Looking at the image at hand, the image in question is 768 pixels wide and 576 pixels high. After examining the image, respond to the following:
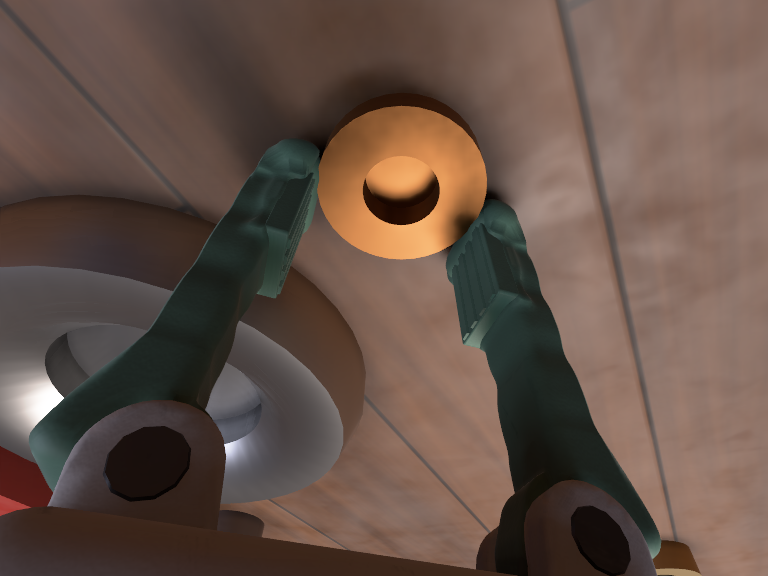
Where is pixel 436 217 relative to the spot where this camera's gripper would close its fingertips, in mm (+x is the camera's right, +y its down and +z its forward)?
(14, 2, -7)

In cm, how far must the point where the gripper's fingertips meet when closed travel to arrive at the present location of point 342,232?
1.6

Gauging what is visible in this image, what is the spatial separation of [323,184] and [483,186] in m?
0.045

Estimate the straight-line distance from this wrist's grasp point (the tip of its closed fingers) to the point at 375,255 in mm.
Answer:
14

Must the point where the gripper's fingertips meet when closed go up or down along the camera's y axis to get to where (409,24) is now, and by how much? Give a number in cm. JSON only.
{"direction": "up", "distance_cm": 4.1}

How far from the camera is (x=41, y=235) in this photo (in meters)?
0.128

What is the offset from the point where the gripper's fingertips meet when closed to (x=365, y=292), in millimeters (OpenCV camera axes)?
(-9, 24, 29)

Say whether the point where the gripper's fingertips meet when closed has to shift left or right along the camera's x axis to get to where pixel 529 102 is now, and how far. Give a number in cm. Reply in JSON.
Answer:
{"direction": "right", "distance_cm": 3.7}

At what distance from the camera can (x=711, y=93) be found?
0.111 m

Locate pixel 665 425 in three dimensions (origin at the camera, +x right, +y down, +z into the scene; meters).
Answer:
(0.140, 0.069, 0.214)

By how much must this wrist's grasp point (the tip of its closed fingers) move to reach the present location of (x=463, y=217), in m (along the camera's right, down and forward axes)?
(0.022, 0.002, -0.007)

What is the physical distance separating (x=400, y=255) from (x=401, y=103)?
46 mm

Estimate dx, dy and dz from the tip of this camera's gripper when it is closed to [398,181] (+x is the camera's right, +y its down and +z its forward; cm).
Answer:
(0.3, -1.0, -0.3)

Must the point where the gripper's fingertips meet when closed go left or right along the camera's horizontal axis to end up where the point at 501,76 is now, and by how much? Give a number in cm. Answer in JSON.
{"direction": "right", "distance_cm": 2.9}

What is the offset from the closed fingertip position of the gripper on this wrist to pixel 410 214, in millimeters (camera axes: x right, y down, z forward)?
(6, 0, -1)

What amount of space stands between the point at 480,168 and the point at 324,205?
0.149 ft

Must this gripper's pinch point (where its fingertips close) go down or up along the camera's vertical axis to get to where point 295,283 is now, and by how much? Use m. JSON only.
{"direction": "down", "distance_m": 0.021}

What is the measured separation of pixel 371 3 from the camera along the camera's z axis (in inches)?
3.99

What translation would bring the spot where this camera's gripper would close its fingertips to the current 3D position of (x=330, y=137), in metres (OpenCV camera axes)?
(-0.016, -0.019, -0.016)

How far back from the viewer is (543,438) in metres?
0.081
